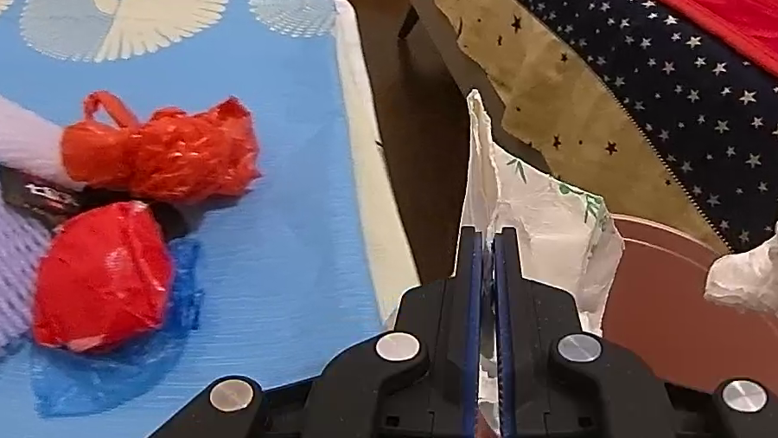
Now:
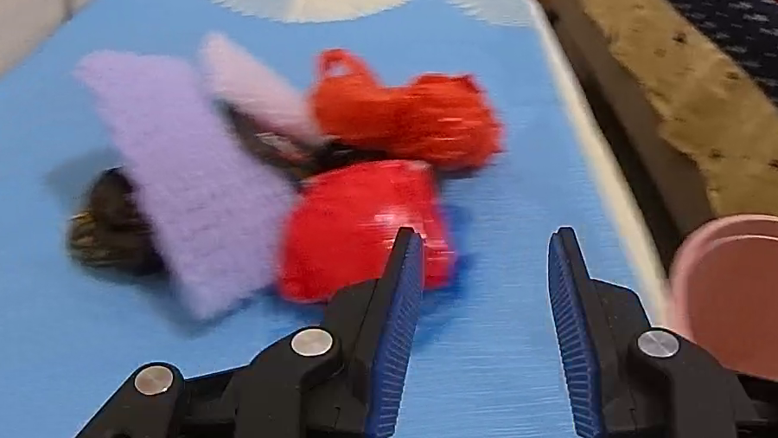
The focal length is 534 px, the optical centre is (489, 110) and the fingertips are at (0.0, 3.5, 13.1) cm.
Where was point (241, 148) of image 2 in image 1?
[3, 203]
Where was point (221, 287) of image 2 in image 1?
out of view
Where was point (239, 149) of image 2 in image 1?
[2, 204]
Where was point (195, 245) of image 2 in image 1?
out of view
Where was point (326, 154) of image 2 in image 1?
[88, 199]
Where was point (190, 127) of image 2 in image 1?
out of view
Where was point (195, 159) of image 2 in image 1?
out of view
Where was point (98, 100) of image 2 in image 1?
out of view
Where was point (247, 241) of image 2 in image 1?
[3, 292]
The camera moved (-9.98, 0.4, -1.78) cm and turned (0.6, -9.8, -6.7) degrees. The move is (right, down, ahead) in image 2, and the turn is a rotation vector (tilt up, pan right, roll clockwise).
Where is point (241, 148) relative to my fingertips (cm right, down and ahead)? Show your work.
In image 1: (3, 203)
Lens distortion: too large to triangulate
Depth: about 25.1 cm
Right of the camera: about -12.6 cm
Down from the camera: about 2.0 cm
Offset = (right, down, depth) - fingertips = (-12.6, 2.0, 25.1) - (0.0, 3.5, 13.1) = (-12.6, -1.5, 12.0) cm
Would closing now pinch that exact spot? no
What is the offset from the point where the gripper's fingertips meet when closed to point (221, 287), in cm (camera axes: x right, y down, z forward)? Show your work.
In image 1: out of view, so can't triangulate
Depth: about 19.7 cm
Right of the camera: about -11.4 cm
Down from the camera: about 7.5 cm
Offset = (right, down, depth) - fingertips = (-11.4, 7.5, 19.7) - (0.0, 3.5, 13.1) = (-11.4, 4.0, 6.6) cm
Would closing now pinch that exact spot? no
